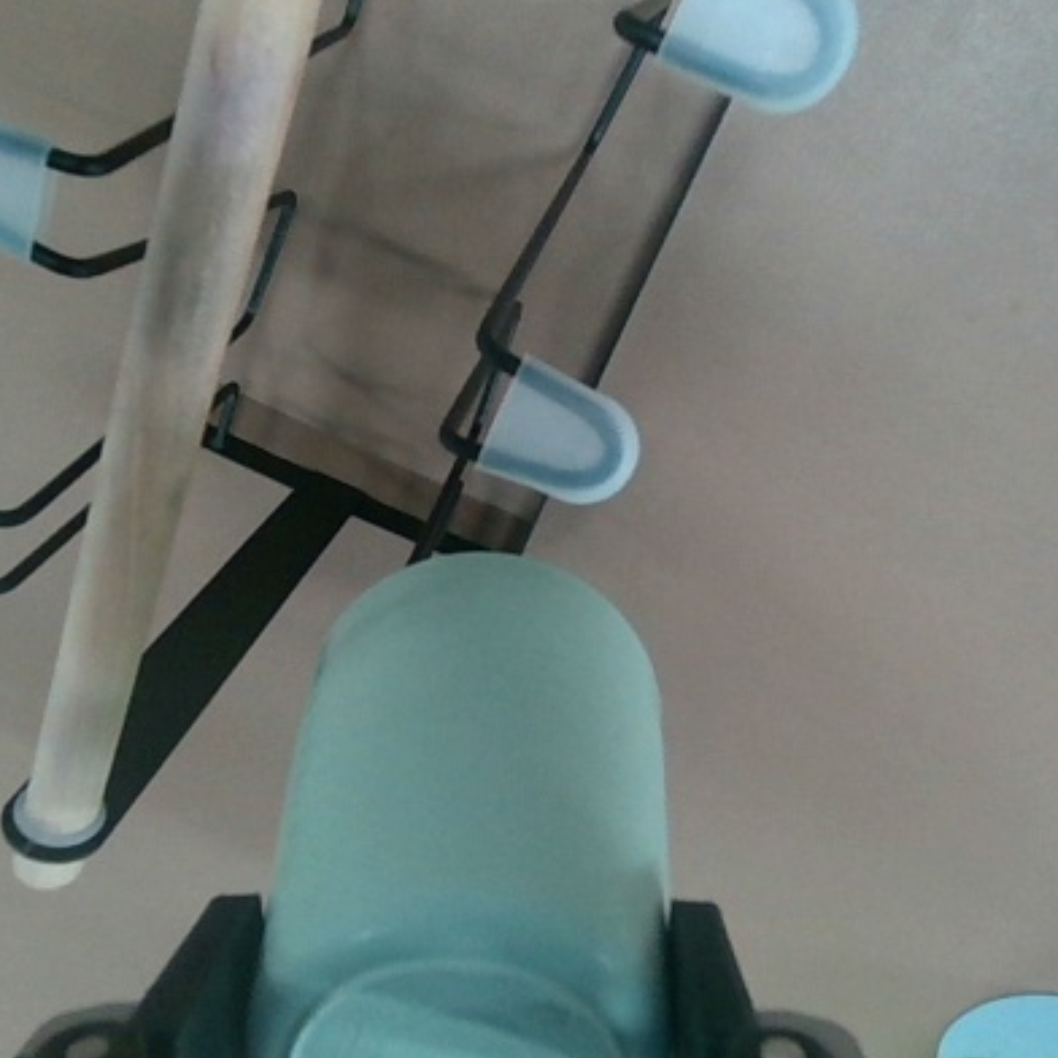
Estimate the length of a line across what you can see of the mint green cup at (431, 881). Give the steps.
True size: about 5.4 cm
Edge pixels: (274, 883), (666, 879)
Size in pixels = sqrt((666 - 274)^2 + (883 - 879)^2) = 392 px
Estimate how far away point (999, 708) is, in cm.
35.4
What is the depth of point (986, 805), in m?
0.37
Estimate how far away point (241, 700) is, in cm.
40.8
